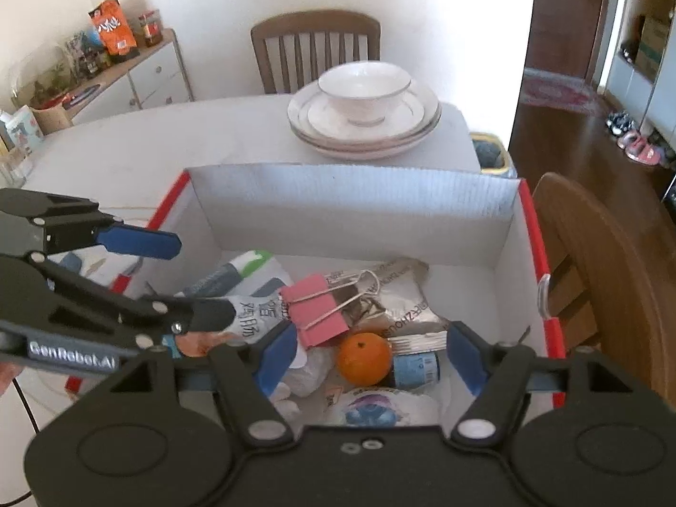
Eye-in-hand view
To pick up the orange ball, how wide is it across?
3.7 centimeters
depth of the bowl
41.4 centimeters
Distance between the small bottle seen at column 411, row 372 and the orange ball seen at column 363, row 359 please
3.8 centimeters
